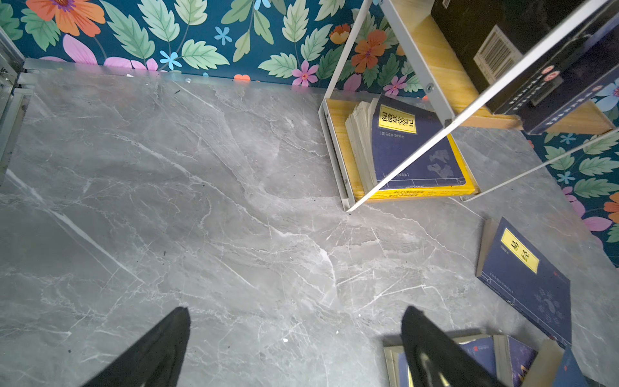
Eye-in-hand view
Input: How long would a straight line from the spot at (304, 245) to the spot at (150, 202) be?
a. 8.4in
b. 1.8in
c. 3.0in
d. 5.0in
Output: a
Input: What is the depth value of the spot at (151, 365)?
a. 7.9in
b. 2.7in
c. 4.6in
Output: b
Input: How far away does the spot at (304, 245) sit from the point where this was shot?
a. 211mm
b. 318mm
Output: b
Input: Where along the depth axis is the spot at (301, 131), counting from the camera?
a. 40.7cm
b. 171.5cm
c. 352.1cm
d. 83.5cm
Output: a
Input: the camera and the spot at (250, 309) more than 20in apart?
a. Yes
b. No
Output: b
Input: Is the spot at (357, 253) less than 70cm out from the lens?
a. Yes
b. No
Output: a
